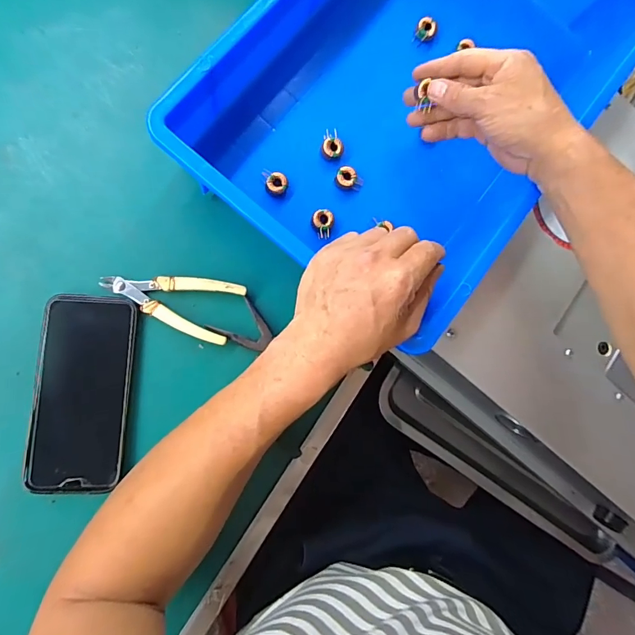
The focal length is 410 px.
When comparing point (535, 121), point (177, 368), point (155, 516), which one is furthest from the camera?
point (177, 368)

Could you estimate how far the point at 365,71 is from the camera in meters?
0.414

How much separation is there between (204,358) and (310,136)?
9.49 inches

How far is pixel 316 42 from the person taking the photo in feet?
1.296

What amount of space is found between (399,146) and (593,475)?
368 millimetres

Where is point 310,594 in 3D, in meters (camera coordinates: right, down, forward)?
(-0.009, 0.217, 0.346)

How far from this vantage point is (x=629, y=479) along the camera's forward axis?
16.97 inches

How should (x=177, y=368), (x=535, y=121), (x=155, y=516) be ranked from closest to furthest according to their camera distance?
(x=155, y=516) → (x=535, y=121) → (x=177, y=368)

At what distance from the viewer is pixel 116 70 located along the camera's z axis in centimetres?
35.7

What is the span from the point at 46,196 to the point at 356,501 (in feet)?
1.613

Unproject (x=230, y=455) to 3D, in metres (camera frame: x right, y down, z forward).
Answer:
(-0.063, 0.094, 0.290)

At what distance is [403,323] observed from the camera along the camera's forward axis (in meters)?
0.302

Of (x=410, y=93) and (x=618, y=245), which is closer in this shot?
(x=618, y=245)

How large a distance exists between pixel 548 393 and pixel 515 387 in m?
0.038

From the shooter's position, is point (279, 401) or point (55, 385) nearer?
point (279, 401)

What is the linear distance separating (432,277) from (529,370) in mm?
167

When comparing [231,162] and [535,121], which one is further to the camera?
[231,162]

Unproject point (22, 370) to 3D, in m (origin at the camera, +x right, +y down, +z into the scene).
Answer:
(-0.254, 0.044, 0.333)

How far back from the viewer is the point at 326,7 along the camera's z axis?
391mm

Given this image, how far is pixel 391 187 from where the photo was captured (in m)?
0.419

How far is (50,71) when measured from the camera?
34.0 cm

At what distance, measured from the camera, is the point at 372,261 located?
0.939 ft

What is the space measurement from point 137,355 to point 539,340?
381mm
